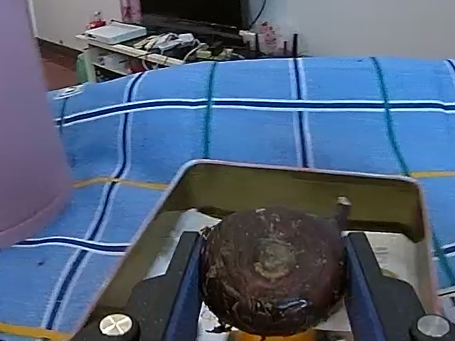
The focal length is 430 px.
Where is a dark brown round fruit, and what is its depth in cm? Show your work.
Location: (271, 264)
Endpoints: (201, 271), (345, 271)
Span in the image = 345 - 201 = 144 px
Physical span ~ 3.6 cm
Depth = focal length * physical span / span in the image = 430 * 3.6 / 144 = 10.8 cm
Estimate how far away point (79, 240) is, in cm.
26.6
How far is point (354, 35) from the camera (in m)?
1.59
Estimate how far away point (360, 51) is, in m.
1.60
